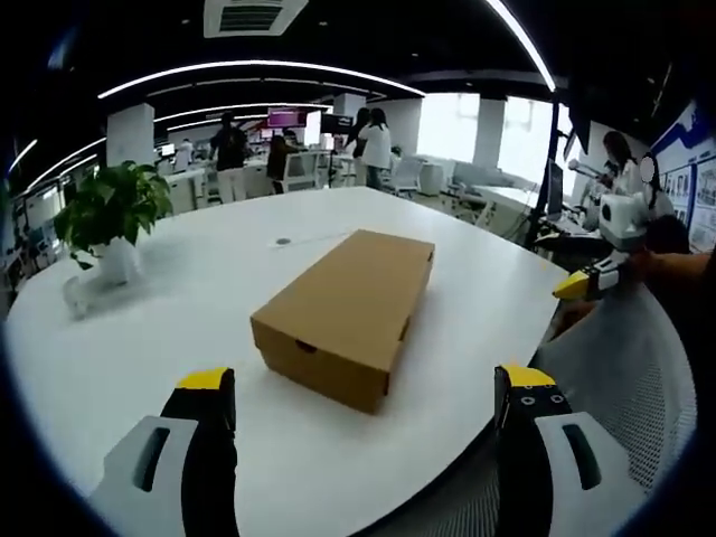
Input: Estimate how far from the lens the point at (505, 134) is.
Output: around 3.821 m
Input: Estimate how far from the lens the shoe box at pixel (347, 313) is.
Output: around 0.246 m
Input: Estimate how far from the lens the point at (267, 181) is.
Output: around 2.801 m
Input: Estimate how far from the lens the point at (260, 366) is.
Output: around 0.272 m
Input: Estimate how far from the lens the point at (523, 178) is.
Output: around 3.798 m
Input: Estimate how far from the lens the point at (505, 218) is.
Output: around 2.578 m
